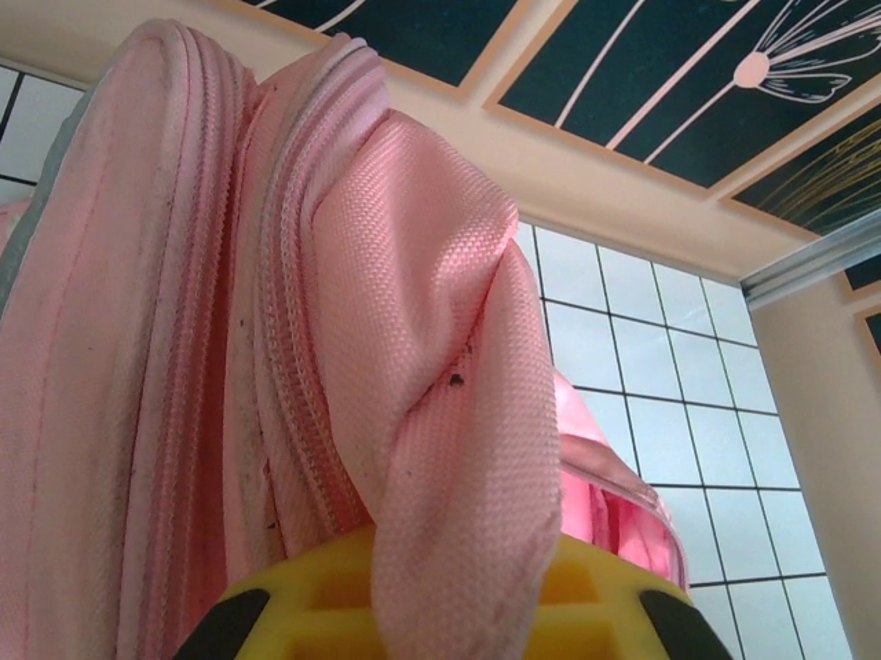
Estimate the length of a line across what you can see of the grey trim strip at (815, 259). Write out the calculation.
Physical size ≈ 5.5 cm
Endpoints: (808, 245), (825, 278)
Size in the image = √((825 - 808)² + (278 - 245)²) = 37 px
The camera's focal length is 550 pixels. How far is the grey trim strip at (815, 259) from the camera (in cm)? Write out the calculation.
Depth = focal length · physical size / size in the image = 550 · 5.5 / 37 = 81.8 cm
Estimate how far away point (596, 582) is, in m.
0.07
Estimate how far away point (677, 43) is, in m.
0.47
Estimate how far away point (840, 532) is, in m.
0.72
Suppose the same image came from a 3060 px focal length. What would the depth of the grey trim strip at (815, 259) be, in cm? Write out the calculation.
Depth = focal length · physical size / size in the image = 3060 · 5.5 / 37 = 454.9 cm
